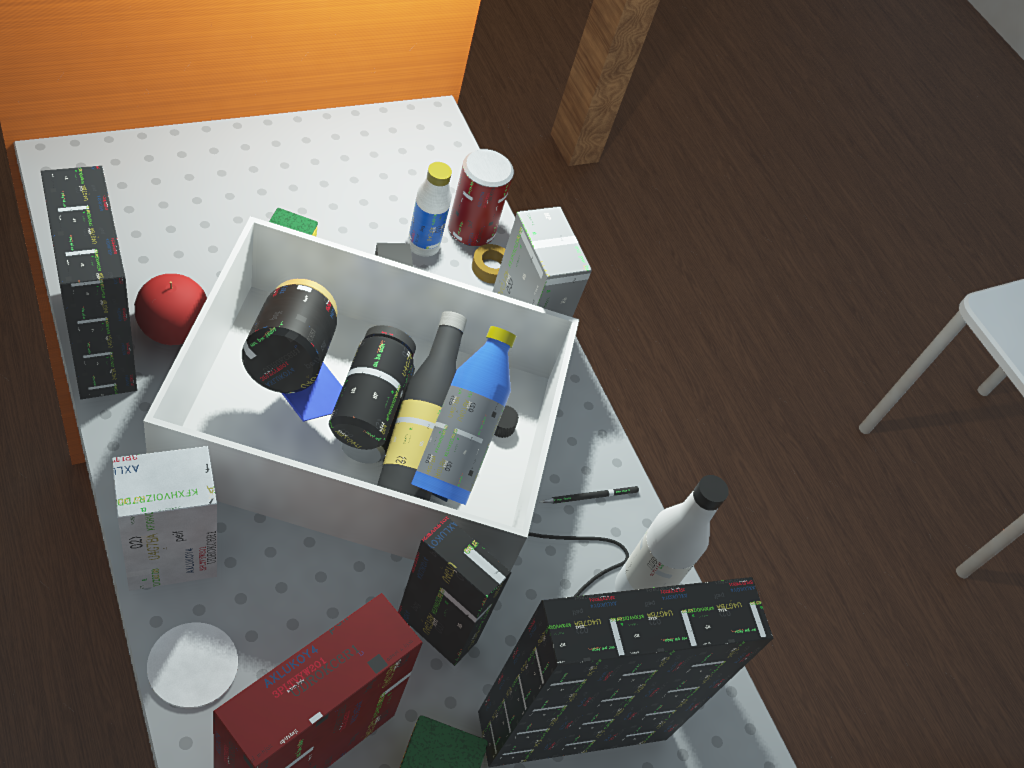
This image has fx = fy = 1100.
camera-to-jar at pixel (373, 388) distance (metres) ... 1.172
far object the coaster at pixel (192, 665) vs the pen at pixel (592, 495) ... pen
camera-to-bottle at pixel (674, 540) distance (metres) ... 1.105
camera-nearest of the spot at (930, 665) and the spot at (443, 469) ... spot at (443, 469)
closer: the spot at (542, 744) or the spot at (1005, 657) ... spot at (542, 744)
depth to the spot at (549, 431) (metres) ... 1.191
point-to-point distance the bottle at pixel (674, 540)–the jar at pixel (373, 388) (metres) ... 0.353
